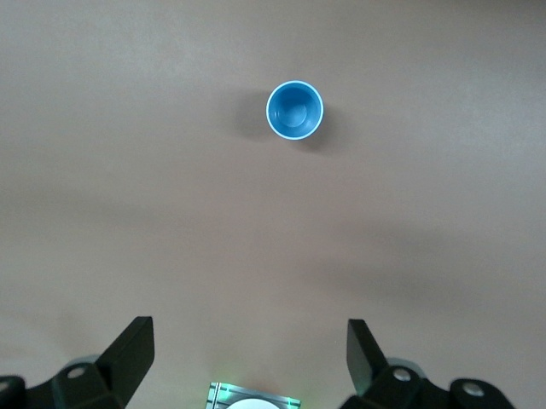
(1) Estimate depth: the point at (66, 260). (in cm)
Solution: 64.1 cm
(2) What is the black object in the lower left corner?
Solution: It is one of the gripper's fingers.
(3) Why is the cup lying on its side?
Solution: The cup isn't on its side; it is standing upright with its open top showing.
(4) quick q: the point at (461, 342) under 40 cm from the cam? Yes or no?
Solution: No
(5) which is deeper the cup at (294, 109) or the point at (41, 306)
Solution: The point at (41, 306)
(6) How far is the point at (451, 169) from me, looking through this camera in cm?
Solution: 56.8 cm
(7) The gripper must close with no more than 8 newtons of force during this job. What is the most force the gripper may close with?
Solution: The gripper may close with at most 8 newtons of force.
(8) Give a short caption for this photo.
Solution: Blue cup on a plain pale surface
